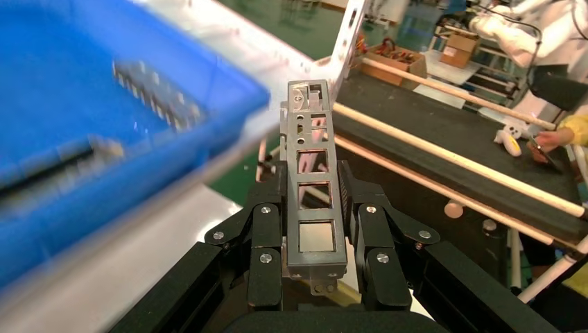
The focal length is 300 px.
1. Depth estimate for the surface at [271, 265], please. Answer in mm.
94
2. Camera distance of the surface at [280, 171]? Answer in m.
0.152
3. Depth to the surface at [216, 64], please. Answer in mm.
343
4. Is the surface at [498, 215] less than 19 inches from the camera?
No.
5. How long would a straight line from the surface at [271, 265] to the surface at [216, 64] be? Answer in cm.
30.2
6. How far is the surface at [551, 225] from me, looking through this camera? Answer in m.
0.865
